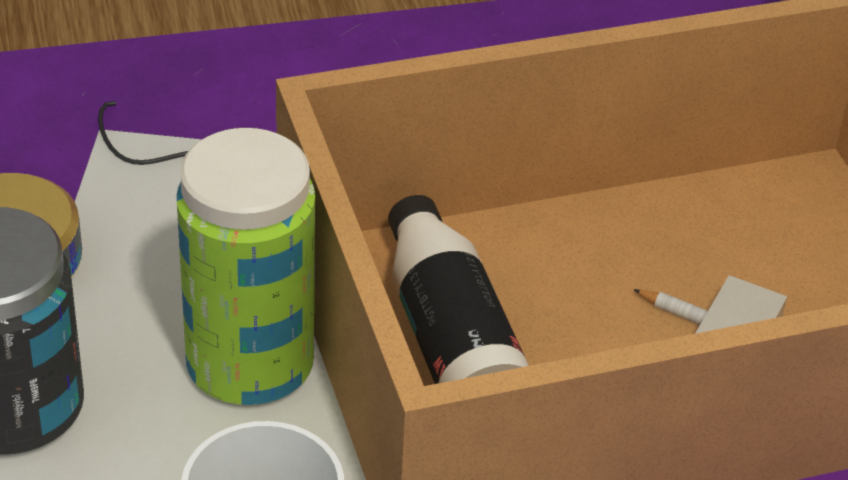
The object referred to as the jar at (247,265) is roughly sixteen centimetres long.
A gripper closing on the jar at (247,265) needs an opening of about seven centimetres.
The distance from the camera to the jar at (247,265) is one hundred four centimetres.
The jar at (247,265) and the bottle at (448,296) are thirteen centimetres apart.
